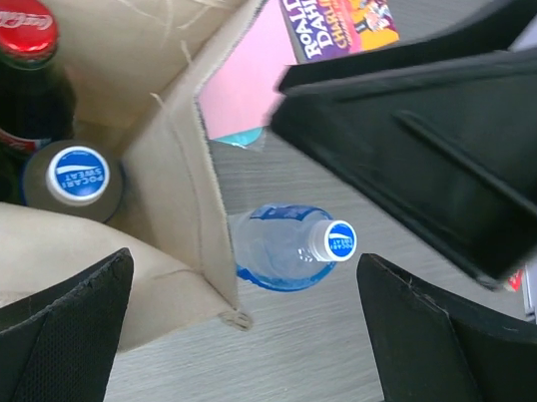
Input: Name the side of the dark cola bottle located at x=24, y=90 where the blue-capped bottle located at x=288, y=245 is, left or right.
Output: Right
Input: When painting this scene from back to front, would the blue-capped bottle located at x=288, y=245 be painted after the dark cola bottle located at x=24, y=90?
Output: No
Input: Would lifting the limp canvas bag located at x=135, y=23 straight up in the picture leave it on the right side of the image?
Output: No
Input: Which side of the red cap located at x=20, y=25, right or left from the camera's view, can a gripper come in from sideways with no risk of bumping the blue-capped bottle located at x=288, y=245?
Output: Left
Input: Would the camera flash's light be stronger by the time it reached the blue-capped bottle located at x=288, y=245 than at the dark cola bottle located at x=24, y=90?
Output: No
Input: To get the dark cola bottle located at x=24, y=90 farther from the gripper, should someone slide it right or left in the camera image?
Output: Left
